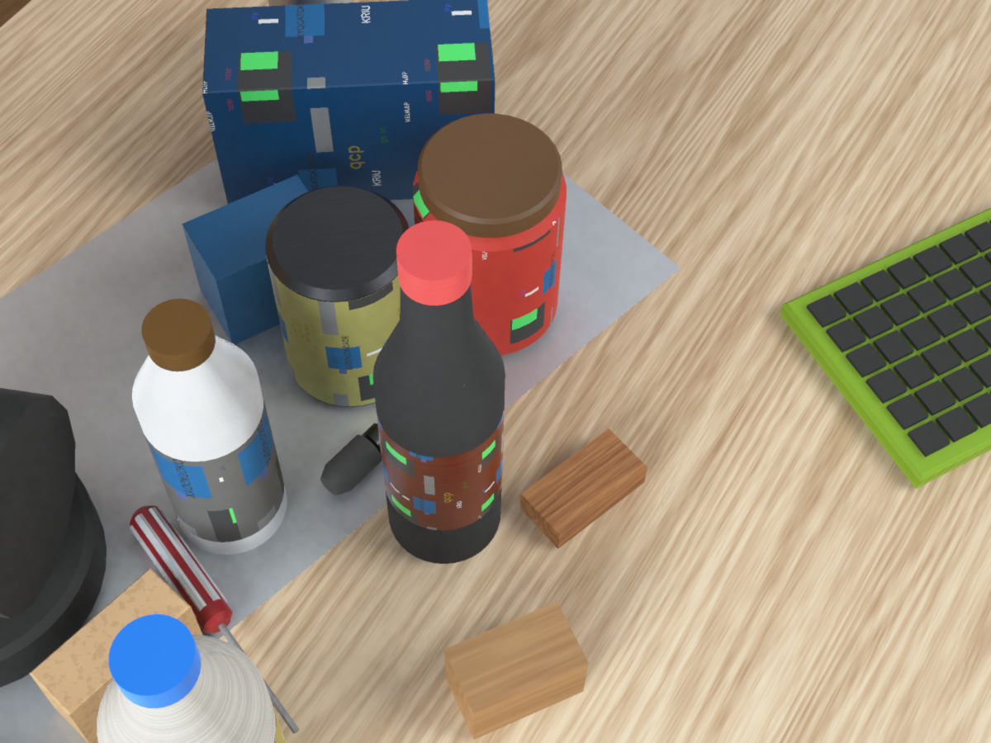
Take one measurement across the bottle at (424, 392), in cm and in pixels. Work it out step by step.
Actual size ≈ 5.8 cm
Endpoints: (374, 392), (504, 392)
Size in the image = 504 - 374 = 130 px
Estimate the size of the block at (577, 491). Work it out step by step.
Actual size ≈ 6.5 cm
Endpoints: (535, 524), (631, 450)
Size in the image = √((631 - 535)² + (524 - 450)²) = 121 px
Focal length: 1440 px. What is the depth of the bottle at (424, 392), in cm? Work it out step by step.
Distance from the camera = focal length · actual size / size in the image = 1440 · 5.8 / 130 = 64.2 cm
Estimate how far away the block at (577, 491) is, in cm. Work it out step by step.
Distance from the camera = focal length · actual size / size in the image = 1440 · 6.5 / 121 = 77.4 cm
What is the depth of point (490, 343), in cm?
64.0
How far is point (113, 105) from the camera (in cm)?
91.9
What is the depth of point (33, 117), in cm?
91.3
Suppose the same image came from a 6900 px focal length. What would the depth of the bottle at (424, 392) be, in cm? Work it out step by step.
Distance from the camera = focal length · actual size / size in the image = 6900 · 5.8 / 130 = 307.8 cm
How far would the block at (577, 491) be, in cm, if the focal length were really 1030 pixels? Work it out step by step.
Distance from the camera = focal length · actual size / size in the image = 1030 · 6.5 / 121 = 55.3 cm
